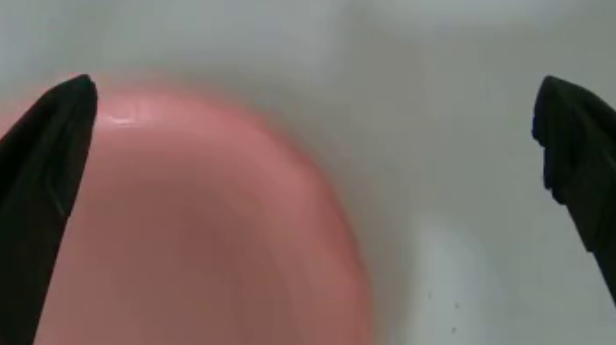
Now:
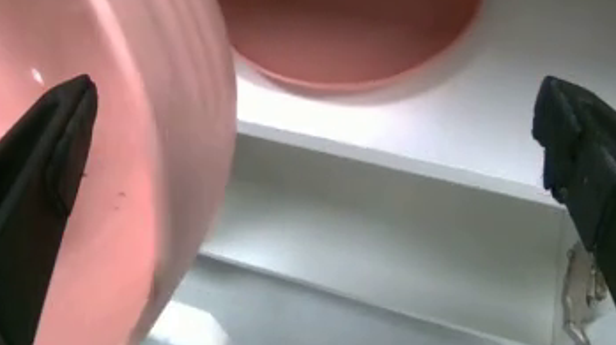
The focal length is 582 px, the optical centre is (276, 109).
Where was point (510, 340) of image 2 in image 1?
out of view
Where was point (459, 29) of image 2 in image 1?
out of view
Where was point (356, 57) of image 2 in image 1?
out of view
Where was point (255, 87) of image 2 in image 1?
out of view
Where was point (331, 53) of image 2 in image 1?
out of view
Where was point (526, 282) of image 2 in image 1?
out of view
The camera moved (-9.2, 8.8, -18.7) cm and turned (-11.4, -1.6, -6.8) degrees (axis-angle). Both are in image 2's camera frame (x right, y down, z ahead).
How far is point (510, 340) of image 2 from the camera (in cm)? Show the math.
Same point in image 1: out of view, so can't triangulate
Depth ≈ 51.1 cm
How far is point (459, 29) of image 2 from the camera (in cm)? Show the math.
Same point in image 1: out of view, so can't triangulate
Depth ≈ 31.0 cm
